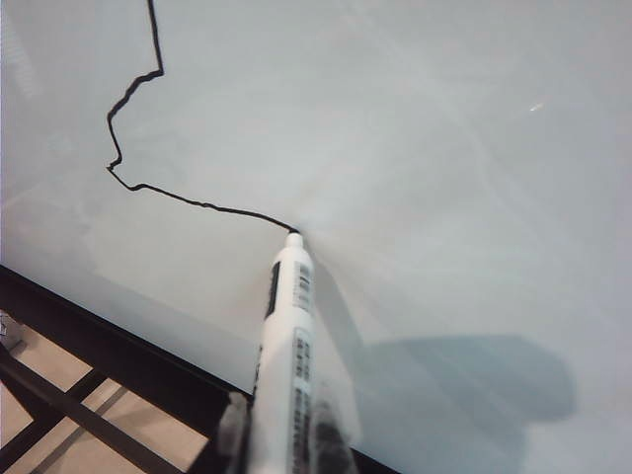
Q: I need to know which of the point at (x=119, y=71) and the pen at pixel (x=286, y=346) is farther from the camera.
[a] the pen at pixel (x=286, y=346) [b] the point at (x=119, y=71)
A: b
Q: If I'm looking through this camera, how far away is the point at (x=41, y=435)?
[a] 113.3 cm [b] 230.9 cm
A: a
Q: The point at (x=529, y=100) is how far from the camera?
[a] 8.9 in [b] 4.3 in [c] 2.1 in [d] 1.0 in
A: b
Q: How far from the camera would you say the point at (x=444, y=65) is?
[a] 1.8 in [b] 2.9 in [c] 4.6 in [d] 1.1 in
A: c
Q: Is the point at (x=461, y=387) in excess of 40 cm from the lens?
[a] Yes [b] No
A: b
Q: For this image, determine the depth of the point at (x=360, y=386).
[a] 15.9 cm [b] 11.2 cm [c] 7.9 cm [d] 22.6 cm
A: d
